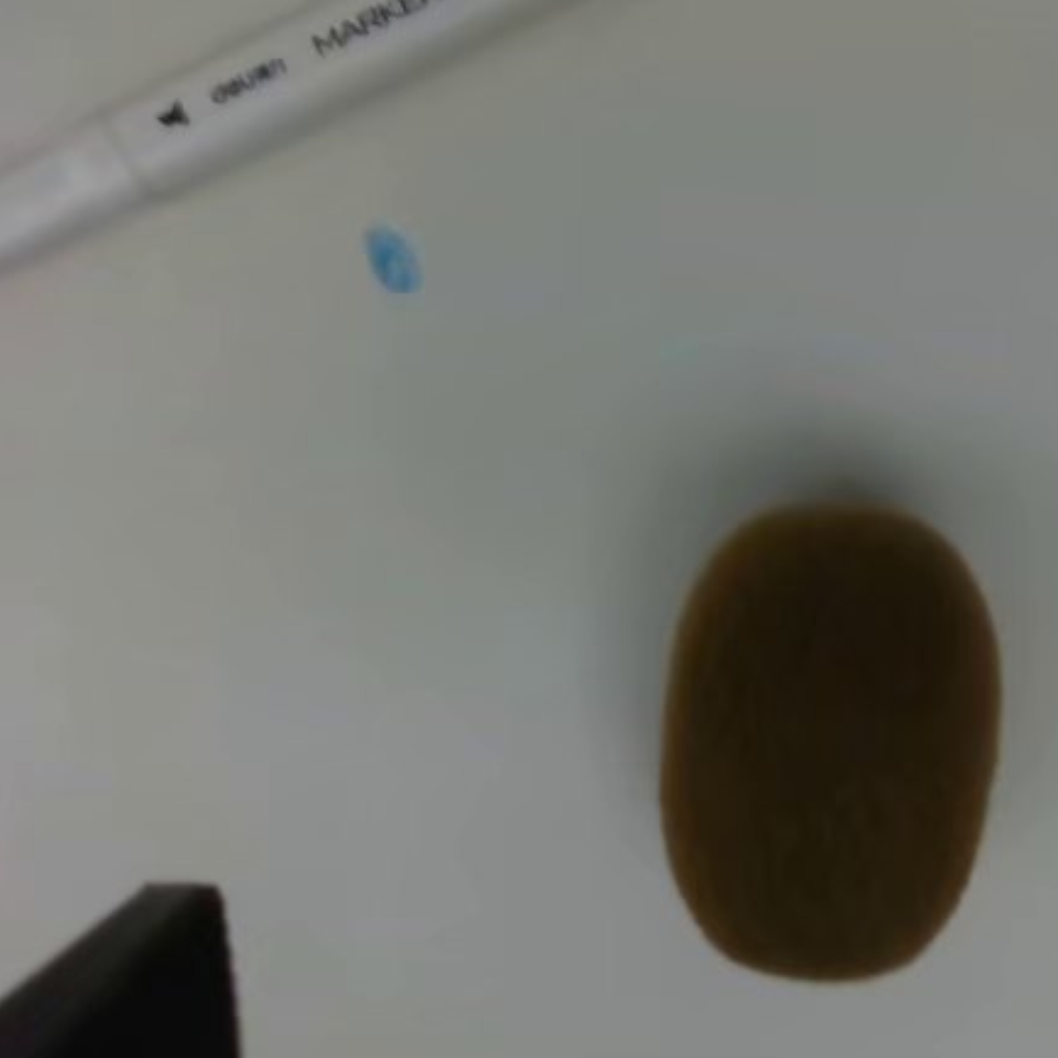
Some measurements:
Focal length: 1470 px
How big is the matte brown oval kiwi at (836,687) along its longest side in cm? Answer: approx. 7.7 centimetres
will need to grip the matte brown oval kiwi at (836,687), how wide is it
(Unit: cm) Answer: approx. 5.5 centimetres
